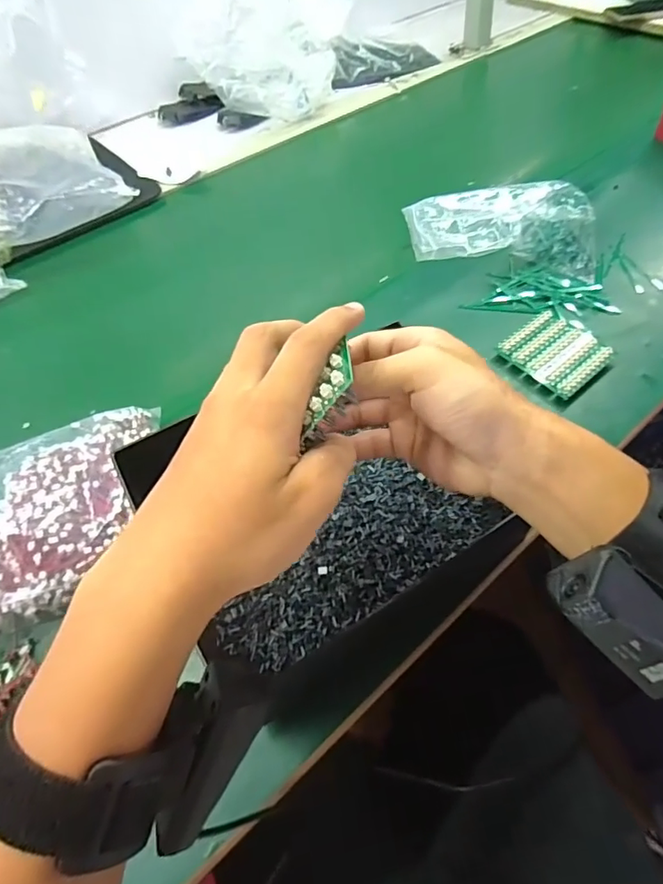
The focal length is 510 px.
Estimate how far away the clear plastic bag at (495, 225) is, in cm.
59.9
